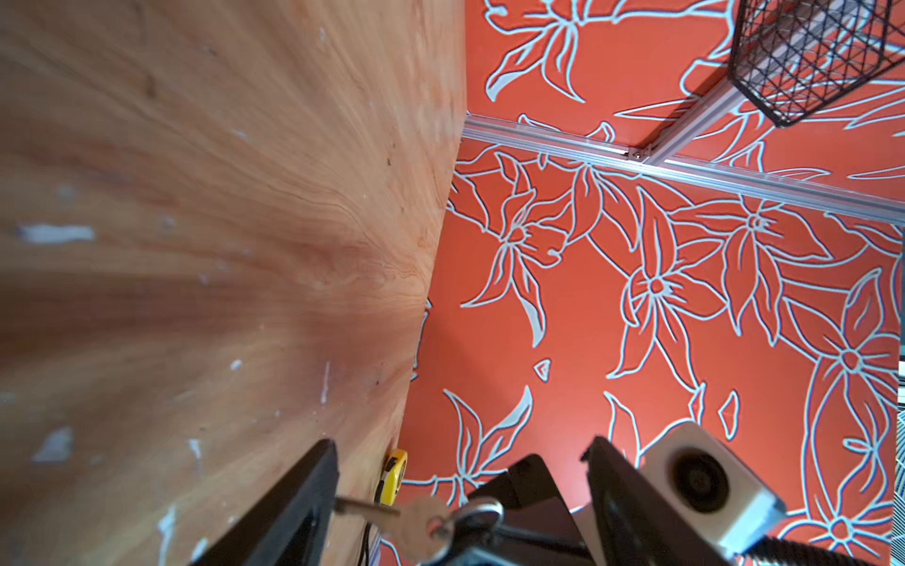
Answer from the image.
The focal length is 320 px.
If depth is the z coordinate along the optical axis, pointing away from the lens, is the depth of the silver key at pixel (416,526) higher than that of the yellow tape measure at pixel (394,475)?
no

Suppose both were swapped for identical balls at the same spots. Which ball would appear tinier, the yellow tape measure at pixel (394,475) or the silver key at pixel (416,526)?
the yellow tape measure

